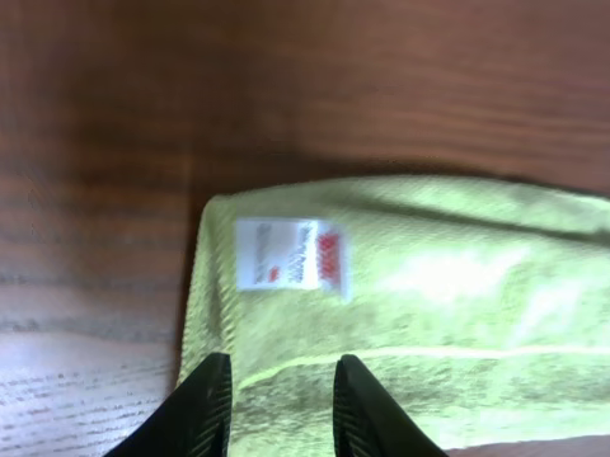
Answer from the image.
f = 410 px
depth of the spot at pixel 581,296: 8.6 inches
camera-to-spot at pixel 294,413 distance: 6.3 inches
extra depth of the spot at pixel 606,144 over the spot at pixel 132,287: 3.8 inches
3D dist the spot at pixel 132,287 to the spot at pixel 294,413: 3.1 inches
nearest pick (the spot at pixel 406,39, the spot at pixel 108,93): the spot at pixel 108,93
